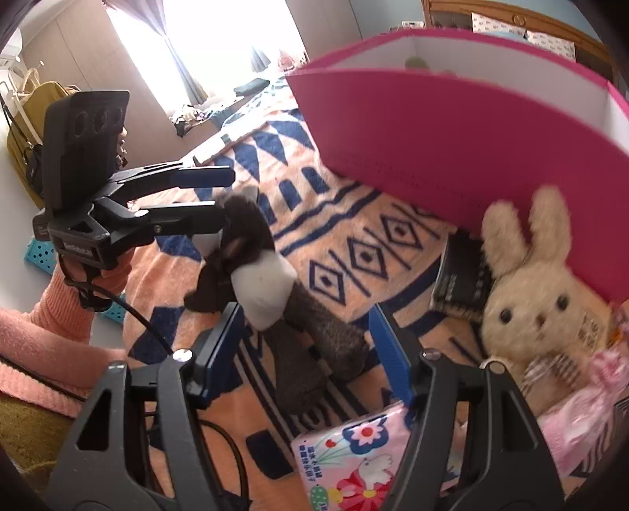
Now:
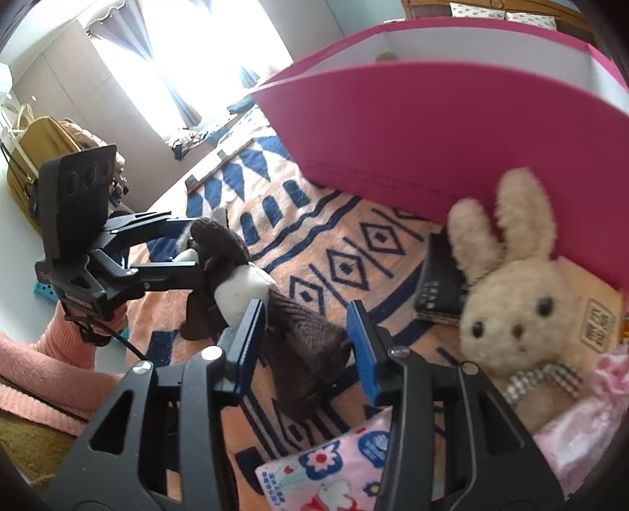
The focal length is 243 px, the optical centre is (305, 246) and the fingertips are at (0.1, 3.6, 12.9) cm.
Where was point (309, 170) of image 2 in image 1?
[331, 158]
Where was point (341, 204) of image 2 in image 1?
[362, 195]
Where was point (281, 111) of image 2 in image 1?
[311, 99]
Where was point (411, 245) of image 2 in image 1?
[428, 242]
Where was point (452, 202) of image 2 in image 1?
[487, 202]
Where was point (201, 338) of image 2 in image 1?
[213, 311]
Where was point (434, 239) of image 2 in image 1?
[451, 238]
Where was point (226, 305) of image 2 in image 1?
[246, 287]
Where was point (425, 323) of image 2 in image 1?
[439, 314]
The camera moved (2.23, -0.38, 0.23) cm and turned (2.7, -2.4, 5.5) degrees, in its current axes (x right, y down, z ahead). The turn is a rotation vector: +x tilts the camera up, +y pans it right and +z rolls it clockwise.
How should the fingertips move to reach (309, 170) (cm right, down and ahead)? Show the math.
Same point in image 1: (331, 158)
Lens distortion: small
With the camera's turn undone = (331, 158) rotated by (-2.7, 2.4, -5.5) degrees = (333, 168)
Disparity in x = 333 − 309 = 24 px
Pixels from centre = 333 − 305 = 28 px
Depth = (focal length × move right − pixels from centre × move ahead) ÷ disparity = (243 × 2.23 − 28 × 0.23) ÷ 24 = (541.89 − 6.44) ÷ 24 = 535.45 ÷ 24 = 22.3 cm
Right of the camera ≈ 0.4 cm
Down from the camera ≈ -7.3 cm
Offset = (right, down, depth) − fingertips = (0.4, -7.3, 22.3) − (0.1, 3.6, 12.9) = (0.3, -10.9, 9.4) cm
Is that point where the fingertips would close? no
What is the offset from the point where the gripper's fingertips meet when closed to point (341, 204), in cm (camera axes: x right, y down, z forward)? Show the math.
Same point in image 1: (362, 195)
Lens distortion: small
With the camera's turn undone = (362, 195) rotated by (-2.7, 2.4, -5.5) degrees = (368, 201)
Disparity in x = 368 − 341 = 27 px
Pixels from centre = 368 − 305 = 63 px
Depth = (focal length × move right − pixels from centre × move ahead) ÷ disparity = (243 × 2.23 − 63 × 0.23) ÷ 27 = (541.89 − 14.49) ÷ 27 = 527.4 ÷ 27 = 19.5 cm
Right of the camera = (x − centre x) × depth ÷ focal length = (341 − 305) × 19.5 ÷ 243 = 2.9 cm
Down from the camera = (y − centre y) × depth ÷ focal length = (204 − 246) × 19.5 ÷ 243 = -3.4 cm
Offset = (right, down, depth) − fingertips = (2.9, -3.4, 19.5) − (0.1, 3.6, 12.9) = (2.8, -7.0, 6.6) cm
Is that point where the fingertips would close? no
